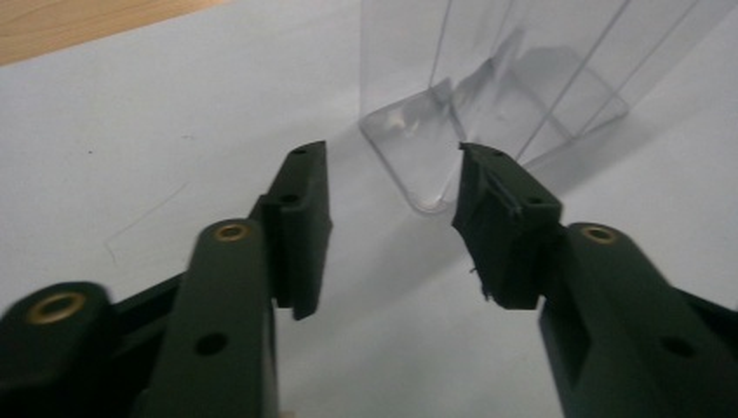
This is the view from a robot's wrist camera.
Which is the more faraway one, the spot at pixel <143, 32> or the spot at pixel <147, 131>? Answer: spot at pixel <143, 32>
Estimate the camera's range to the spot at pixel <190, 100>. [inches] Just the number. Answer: 7.1
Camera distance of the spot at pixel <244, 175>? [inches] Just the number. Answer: 6.4
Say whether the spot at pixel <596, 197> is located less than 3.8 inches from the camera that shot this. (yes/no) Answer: no
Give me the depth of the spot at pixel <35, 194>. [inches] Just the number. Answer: 6.1
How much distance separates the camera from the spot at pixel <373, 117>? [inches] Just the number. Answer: 7.0
